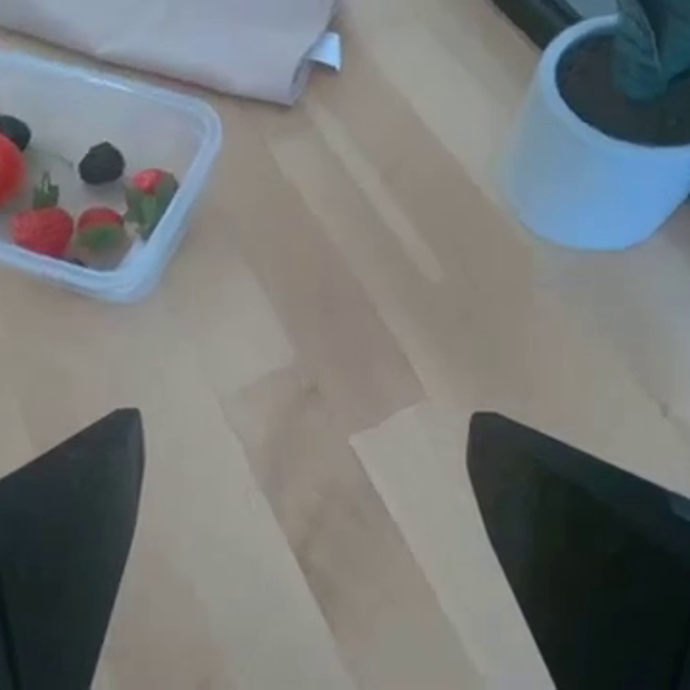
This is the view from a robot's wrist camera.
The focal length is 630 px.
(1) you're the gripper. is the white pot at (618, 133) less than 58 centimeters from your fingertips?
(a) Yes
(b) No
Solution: a
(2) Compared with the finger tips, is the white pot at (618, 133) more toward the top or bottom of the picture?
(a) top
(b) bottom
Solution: a
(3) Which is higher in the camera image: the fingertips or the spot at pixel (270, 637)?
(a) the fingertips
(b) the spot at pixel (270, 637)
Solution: a
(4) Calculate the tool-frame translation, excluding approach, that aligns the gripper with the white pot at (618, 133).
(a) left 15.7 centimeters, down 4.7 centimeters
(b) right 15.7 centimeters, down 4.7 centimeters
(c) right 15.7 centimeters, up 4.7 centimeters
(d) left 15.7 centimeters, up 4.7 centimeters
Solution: c
